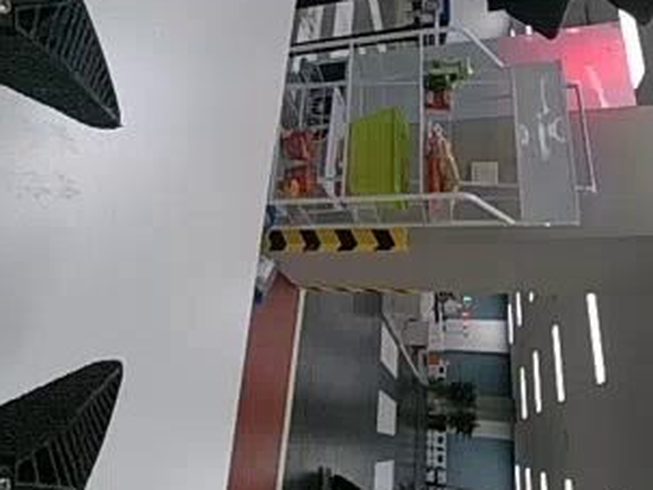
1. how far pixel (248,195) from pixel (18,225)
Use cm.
30.4cm.
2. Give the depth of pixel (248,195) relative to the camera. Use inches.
21.2in.
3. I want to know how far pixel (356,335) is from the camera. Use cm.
495.1cm.
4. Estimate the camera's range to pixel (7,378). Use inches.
9.6in.
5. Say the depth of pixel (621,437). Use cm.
493.4cm.
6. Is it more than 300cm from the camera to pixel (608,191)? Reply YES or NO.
NO.
